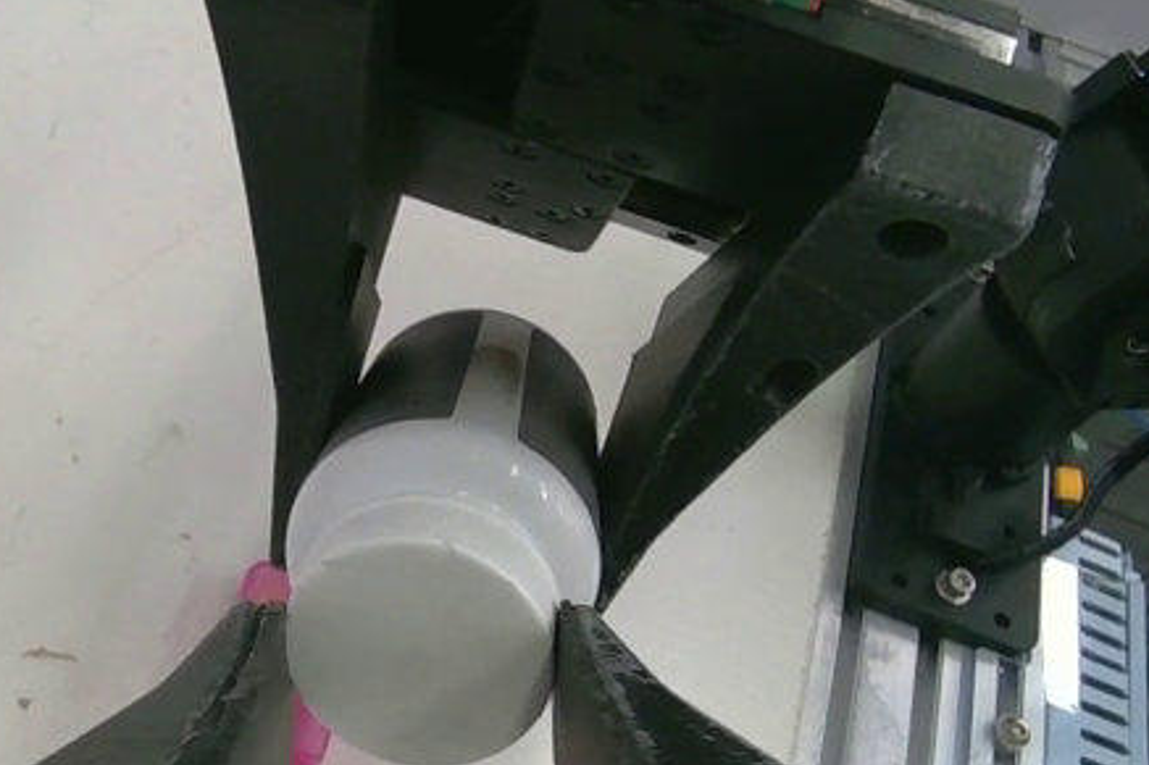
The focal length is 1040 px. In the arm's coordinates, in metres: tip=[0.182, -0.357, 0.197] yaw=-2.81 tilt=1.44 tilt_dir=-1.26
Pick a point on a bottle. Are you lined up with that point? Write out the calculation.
Bottle: pixel (440, 527)
Going straight down, the gripper lands at: (427, 629)
Gap right in the image ~ -0.001 m
Gap up in the image ~ 0.007 m
Image right, in the arm's axes = (cos(yaw), sin(yaw)) = (cos(-2.81), sin(-2.81)) = (-0.946, -0.326)
Image up, in the arm's axes = (-sin(yaw), cos(yaw)) = (0.326, -0.946)
Move = gap right * image right + gap up * image up = -0.001 * (-0.946, -0.326) + 0.007 * (0.326, -0.946) = (0.003, -0.006) m
Target = tip + move = (0.182, -0.357) + (0.003, -0.006) = (0.185, -0.363) m
Length of the move = sqrt(0.003**2 + (-0.006)**2) = 0.007 m
Lined up (within 0.02 m)? 0.007 < 0.02, so yes
